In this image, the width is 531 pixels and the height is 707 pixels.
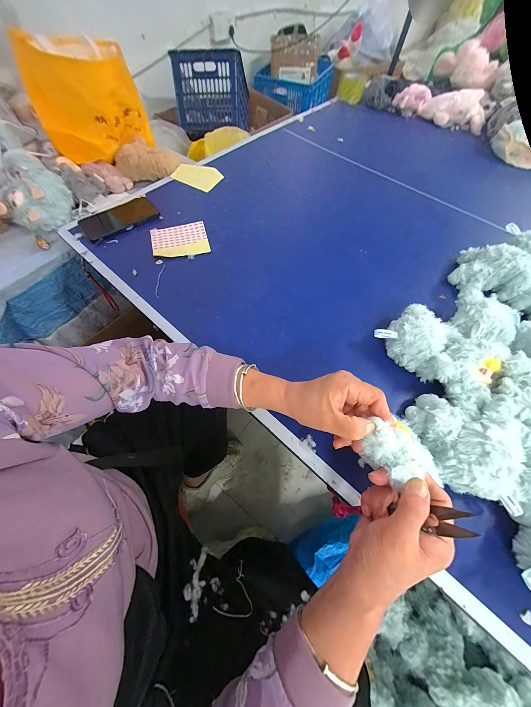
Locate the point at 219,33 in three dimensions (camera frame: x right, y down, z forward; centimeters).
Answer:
(-28.1, -195.3, 142.1)

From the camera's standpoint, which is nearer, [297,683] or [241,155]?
[297,683]

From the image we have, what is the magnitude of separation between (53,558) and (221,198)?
0.705 meters

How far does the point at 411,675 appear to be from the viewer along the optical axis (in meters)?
0.529

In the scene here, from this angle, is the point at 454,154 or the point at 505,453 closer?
the point at 505,453

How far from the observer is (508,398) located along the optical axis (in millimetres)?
323

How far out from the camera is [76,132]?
526 millimetres

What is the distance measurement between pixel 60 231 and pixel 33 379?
478 mm

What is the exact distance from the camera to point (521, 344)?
380mm

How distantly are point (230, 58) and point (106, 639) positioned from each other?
1.810 metres

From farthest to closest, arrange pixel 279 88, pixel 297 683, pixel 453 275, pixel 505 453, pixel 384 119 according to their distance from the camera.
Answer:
pixel 279 88 > pixel 384 119 > pixel 453 275 > pixel 505 453 > pixel 297 683

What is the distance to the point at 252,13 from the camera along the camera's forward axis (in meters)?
1.486

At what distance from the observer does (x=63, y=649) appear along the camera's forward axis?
179mm

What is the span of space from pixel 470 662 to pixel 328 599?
66.7 centimetres

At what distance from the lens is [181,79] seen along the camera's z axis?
3.668 ft

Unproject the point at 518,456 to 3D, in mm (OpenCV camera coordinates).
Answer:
(307, 125, 283)

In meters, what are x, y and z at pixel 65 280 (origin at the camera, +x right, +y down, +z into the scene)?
(-0.469, -0.170, 0.545)

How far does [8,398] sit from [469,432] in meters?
0.492

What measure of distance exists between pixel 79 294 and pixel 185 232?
0.321 metres

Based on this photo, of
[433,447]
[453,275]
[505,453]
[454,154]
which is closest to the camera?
[505,453]

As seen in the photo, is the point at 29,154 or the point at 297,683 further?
the point at 29,154

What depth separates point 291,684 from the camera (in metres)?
0.216

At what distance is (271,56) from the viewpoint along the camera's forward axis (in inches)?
59.89
